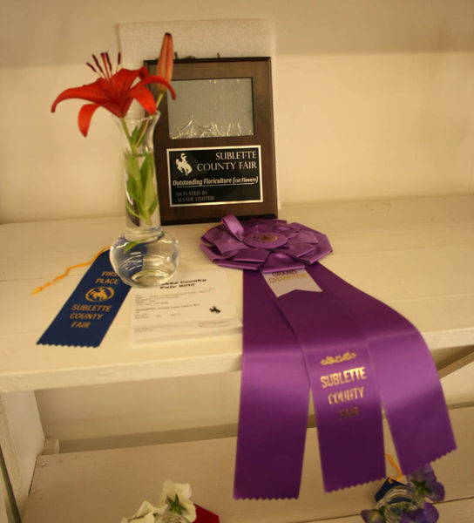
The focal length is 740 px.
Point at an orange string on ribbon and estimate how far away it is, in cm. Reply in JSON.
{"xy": [69, 269], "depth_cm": 89.4}
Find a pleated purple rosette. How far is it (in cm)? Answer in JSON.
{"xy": [326, 367], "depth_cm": 74.0}
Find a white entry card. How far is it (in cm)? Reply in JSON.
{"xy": [184, 307], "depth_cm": 80.4}
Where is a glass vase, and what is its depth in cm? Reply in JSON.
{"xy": [141, 212], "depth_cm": 83.6}
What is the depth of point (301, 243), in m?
0.913
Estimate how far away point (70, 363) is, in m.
0.727
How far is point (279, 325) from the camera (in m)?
0.769
